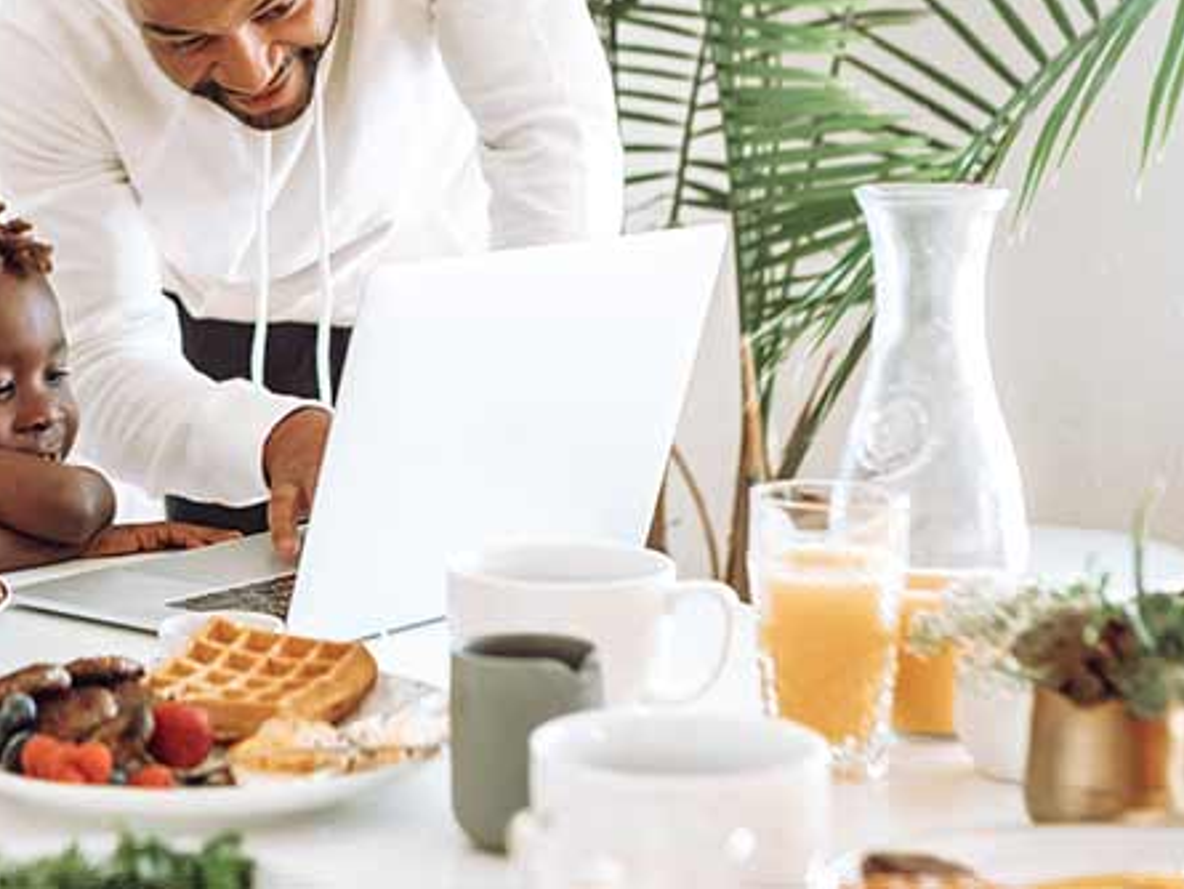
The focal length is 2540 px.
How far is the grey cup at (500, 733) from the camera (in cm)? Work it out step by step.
Opposite edges: (499, 633), (499, 855)
True span ≈ 9.5 cm
Span in the image = 855 − 633 = 222 px
Distance = focal length × true span ÷ span in the image = 2540 × 9.5 ÷ 222 = 108.7 cm
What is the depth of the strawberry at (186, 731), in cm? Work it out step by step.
Opposite edges: (181, 702), (181, 770)
True span ≈ 3.2 cm
Span in the image = 770 − 702 = 68 px
Distance = focal length × true span ÷ span in the image = 2540 × 3.2 ÷ 68 = 119.5 cm
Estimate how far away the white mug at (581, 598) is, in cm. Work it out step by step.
Opposite edges: (448, 626), (744, 627)
True span ≈ 14.0 cm
Span in the image = √((744 − 448)² + (627 − 626)²) = 296 px
Distance = focal length × true span ÷ span in the image = 2540 × 14.0 ÷ 296 = 120.1 cm
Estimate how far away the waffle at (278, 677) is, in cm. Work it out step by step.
Opposite edges: (155, 664), (363, 705)
True span ≈ 10.6 cm
Span in the image = √((363 − 155)² + (705 − 664)²) = 212 px
Distance = focal length × true span ÷ span in the image = 2540 × 10.6 ÷ 212 = 127.0 cm
